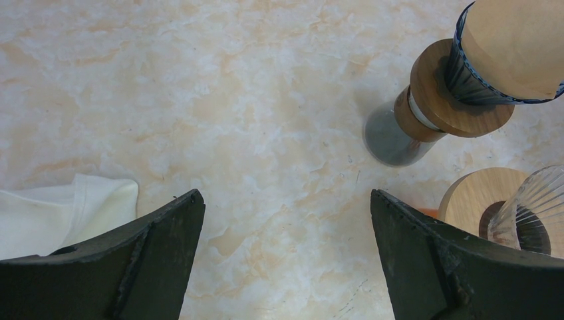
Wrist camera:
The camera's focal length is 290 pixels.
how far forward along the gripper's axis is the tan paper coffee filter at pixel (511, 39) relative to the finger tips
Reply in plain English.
Looking down the gripper's axis, the fingertips are behind the tan paper coffee filter at pixel (511, 39) by 9.0cm.
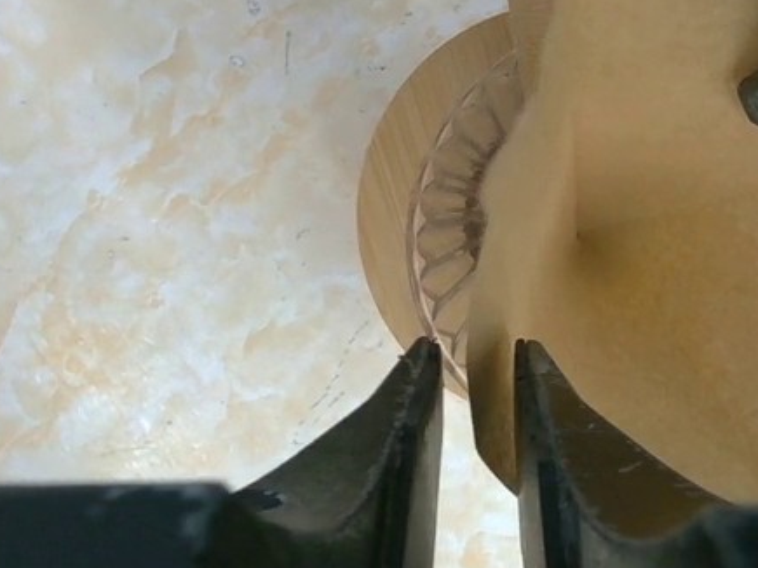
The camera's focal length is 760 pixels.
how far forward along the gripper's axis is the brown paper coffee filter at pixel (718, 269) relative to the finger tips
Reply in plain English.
Looking down the gripper's axis, the fingertips are behind the brown paper coffee filter at pixel (718, 269) by 3.5cm.
